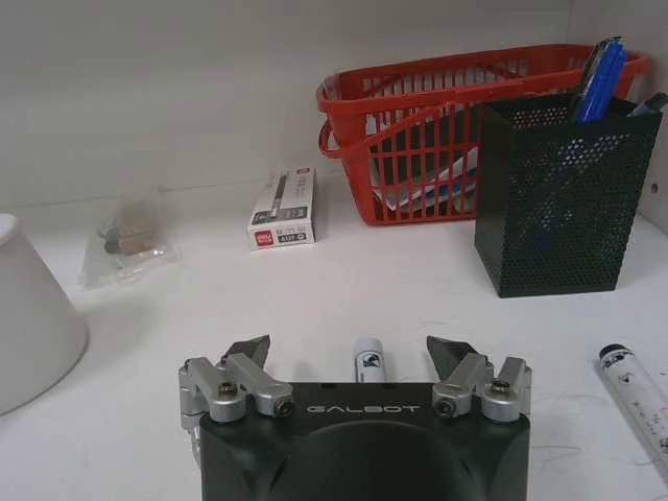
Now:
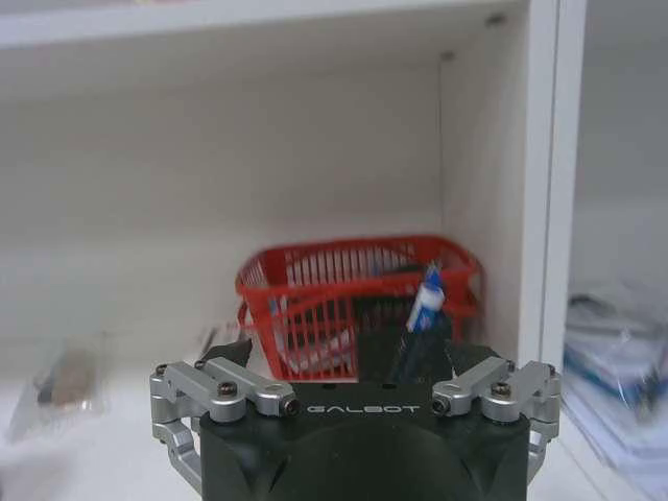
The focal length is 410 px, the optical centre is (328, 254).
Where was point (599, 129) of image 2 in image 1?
out of view
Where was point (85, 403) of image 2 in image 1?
[155, 249]
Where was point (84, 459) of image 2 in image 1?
[165, 304]
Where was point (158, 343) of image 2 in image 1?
[220, 195]
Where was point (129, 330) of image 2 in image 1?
[187, 184]
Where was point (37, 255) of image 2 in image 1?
[74, 97]
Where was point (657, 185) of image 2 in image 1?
out of view
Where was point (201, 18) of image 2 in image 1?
out of view
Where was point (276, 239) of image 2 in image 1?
[350, 63]
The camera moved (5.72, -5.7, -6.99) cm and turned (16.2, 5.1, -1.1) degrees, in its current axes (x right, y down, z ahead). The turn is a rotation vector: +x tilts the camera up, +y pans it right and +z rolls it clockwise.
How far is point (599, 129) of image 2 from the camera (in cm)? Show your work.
Same point in image 1: out of view, so can't triangulate
Estimated depth ≈ 52.3 cm
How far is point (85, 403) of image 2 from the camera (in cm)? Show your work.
Same point in image 1: (155, 249)
Lens distortion: small
With the camera's turn undone = (155, 249) rotated by (-16.2, -5.1, 1.1) degrees = (101, 366)
Shift in y = 366 − 403 = -37 px
Pixels from centre = 366 − 254 = 112 px
Depth = (focal length × move down − pixels from centre × move ahead) ÷ shift = (410 × (-5.7) − 112 × (-6.99)) ÷ (-37) = (-2337 − (-782.88)) ÷ (-37) = -1554.12 ÷ (-37) = 42.0 cm
